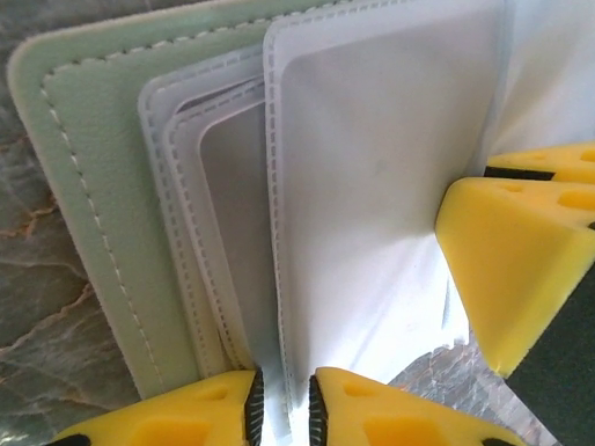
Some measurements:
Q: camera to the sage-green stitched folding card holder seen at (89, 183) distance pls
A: About 0.060 metres.
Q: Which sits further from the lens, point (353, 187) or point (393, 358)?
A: Point (393, 358).
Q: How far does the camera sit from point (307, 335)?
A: About 0.097 metres.
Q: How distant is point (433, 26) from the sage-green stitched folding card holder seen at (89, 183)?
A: About 0.062 metres.
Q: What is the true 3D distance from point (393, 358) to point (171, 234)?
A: About 0.084 metres.
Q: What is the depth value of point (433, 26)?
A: About 0.080 metres.
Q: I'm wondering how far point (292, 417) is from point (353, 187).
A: About 0.058 metres.
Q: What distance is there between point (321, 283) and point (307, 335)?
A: About 0.012 metres.
